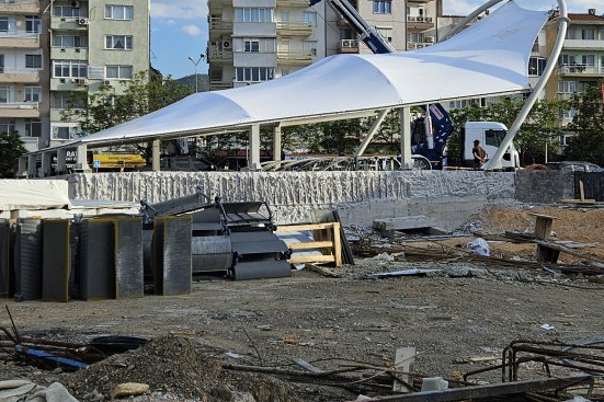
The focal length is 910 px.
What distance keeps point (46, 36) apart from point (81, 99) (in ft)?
26.9

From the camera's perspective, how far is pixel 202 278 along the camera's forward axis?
1512cm

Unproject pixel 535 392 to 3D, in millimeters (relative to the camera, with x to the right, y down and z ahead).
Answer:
(1563, 1280, 6136)

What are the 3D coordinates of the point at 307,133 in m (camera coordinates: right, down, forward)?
(0.36, -4.32, 57.45)

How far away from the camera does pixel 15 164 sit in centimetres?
5906

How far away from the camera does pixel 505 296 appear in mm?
13284

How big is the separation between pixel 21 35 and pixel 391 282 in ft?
188

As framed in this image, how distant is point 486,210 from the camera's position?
26.1m

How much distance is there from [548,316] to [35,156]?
43230 mm

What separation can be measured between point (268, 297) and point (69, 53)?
2233 inches

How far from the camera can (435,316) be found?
446 inches

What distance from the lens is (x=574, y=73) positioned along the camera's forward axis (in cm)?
7869

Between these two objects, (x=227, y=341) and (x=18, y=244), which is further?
(x=18, y=244)

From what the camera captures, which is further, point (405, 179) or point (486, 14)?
point (486, 14)

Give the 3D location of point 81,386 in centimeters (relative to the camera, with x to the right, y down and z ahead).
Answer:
(-140, 117, 588)

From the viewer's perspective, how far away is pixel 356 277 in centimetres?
1564

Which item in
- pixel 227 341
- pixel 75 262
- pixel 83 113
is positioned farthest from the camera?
pixel 83 113

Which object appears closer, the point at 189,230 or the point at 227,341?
the point at 227,341

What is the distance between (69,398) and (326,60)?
3734 cm

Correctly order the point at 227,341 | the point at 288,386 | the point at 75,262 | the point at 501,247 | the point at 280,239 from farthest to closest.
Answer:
1. the point at 501,247
2. the point at 280,239
3. the point at 75,262
4. the point at 227,341
5. the point at 288,386

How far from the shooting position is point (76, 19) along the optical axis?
6611 centimetres

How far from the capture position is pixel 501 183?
28406 mm

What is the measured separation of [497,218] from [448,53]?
17445 mm
